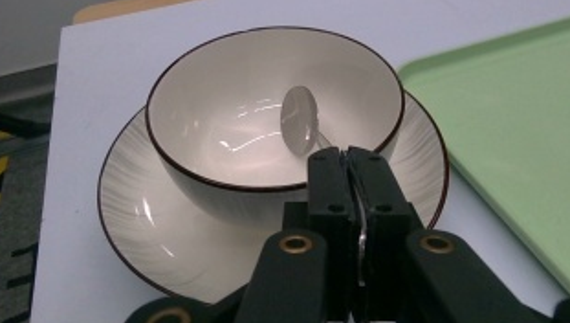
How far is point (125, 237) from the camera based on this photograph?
18.7 cm

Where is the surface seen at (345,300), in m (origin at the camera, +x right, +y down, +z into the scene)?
(0.013, 0.029, 0.082)

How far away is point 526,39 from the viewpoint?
31.7cm

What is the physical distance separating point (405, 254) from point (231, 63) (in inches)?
6.60

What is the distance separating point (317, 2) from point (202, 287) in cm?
31.6

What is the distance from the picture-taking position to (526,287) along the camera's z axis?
7.11 inches

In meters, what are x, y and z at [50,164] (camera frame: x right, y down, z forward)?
(-0.156, 0.002, 0.271)

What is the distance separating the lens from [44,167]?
1.14m

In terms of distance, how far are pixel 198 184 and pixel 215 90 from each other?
0.08 metres

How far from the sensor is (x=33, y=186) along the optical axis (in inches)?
43.46

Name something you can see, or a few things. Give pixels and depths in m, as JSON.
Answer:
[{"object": "metal spoon", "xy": [299, 120], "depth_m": 0.209}]

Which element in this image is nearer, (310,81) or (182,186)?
(182,186)

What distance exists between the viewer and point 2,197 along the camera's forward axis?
3.565 feet

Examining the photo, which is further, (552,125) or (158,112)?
(552,125)

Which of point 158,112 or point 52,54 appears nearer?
point 158,112

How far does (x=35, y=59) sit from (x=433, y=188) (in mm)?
1480

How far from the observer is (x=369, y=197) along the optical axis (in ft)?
0.28

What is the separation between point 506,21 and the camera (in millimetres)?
348
